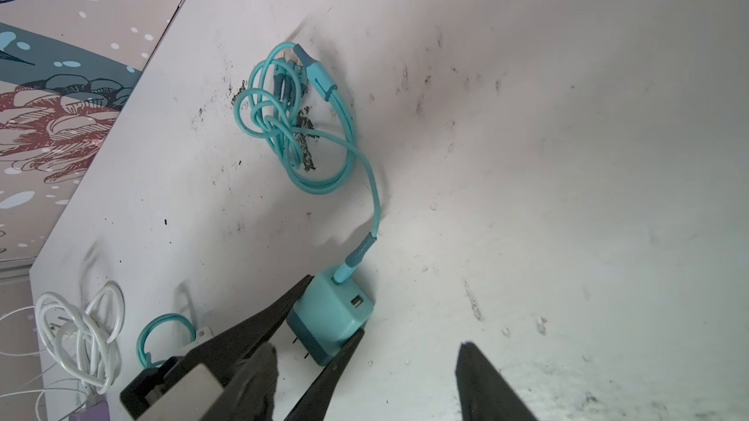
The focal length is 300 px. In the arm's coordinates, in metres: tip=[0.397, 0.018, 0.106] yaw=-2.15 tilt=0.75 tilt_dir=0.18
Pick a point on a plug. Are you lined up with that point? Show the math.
Plug: pixel (331, 321)
Spot straight below the gripper: (451, 287)
Offset right in the image: about -0.066 m
Offset up in the image: about -0.022 m
Image right, in the arm's axes = (cos(yaw), sin(yaw)) = (cos(-2.15), sin(-2.15)) = (-0.547, -0.837)
Image up, in the arm's axes = (-sin(yaw), cos(yaw)) = (0.837, -0.547)
Move = offset right * image right + offset up * image up = -0.066 * (-0.547, -0.837) + (-0.022) * (0.837, -0.547) = (0.018, 0.067) m
New position = tip + move = (0.397, 0.018) + (0.018, 0.067) = (0.415, 0.085) m
Distance to move = sqrt(0.018^2 + 0.067^2) = 0.069 m
Lined up (within 0.02 m)? 0.069 >= 0.02, so no
